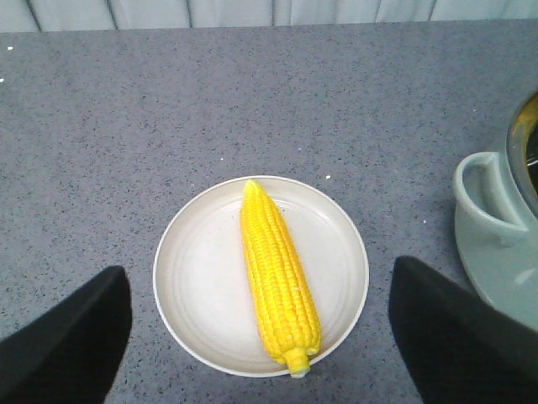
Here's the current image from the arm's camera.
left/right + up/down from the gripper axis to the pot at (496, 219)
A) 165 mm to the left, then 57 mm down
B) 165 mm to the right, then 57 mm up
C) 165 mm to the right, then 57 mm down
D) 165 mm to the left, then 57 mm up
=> C)
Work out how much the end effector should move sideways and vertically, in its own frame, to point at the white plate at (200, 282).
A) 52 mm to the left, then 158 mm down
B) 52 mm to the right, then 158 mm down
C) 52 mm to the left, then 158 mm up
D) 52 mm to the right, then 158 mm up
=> A)
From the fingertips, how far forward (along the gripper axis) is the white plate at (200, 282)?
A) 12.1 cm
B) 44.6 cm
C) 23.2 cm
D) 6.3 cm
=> C)
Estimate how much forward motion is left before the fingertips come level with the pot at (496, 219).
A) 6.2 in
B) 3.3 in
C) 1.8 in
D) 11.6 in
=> A)
